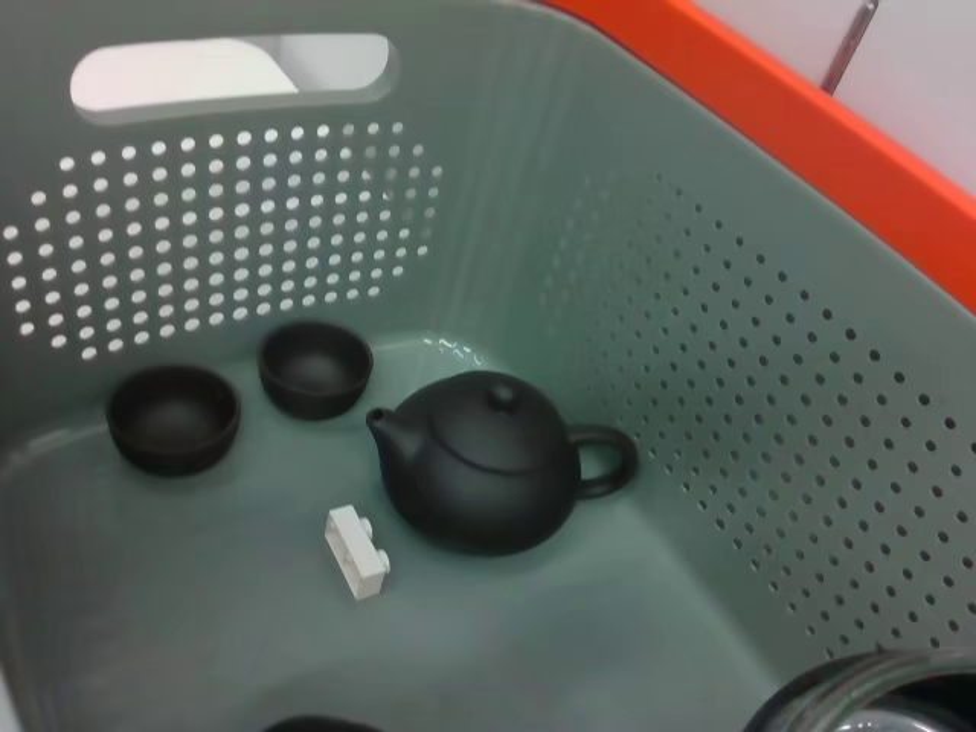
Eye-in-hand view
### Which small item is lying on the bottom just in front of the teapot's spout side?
a white toy brick

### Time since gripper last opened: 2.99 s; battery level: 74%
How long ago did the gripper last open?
2.99 s

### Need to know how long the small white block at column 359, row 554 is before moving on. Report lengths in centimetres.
about 3.7 cm

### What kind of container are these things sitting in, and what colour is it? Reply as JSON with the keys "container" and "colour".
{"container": "plastic basket with perforated sides", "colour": "grey-green"}

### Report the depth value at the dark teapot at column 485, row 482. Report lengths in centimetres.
about 35.8 cm

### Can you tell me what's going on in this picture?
A look down into a perforated plastic bin shows a black teapot, small dark bowls and a little white brick, with an orange-red edge along the top right.

